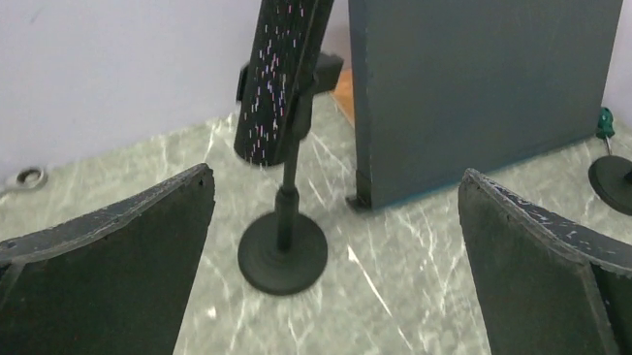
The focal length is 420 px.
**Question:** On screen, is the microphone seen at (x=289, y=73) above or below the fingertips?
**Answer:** above

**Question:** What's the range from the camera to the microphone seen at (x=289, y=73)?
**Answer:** about 23.9 cm

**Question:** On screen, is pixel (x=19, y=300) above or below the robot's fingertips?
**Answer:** below

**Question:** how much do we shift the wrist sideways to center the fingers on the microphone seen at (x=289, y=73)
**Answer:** 3.1 cm to the left

